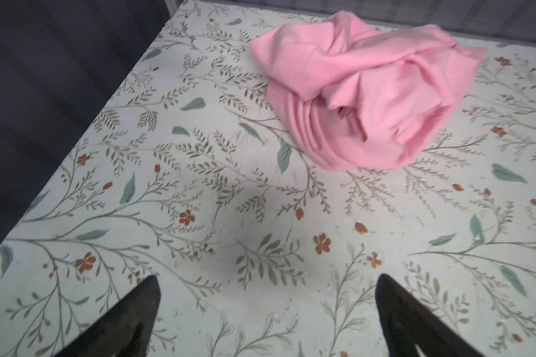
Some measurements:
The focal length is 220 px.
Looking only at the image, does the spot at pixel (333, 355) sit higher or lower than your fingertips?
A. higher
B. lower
B.
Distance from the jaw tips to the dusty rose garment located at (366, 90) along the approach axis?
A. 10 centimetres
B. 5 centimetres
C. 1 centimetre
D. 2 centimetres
A.
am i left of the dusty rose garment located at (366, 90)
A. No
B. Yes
B.
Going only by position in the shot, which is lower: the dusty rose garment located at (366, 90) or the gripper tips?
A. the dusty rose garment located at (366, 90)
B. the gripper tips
B.
